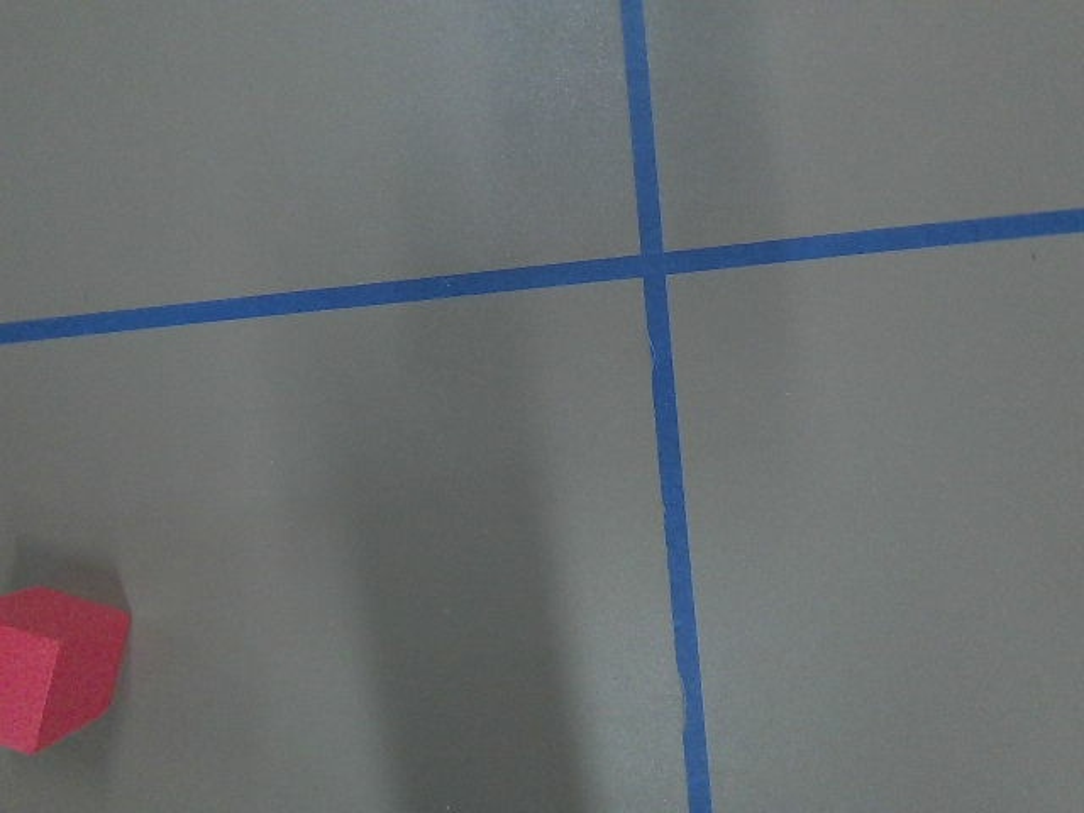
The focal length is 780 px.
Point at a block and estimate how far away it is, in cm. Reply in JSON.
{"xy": [61, 642], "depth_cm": 32.4}
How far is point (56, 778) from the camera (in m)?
0.376
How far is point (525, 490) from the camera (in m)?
0.356
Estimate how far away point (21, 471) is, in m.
0.377
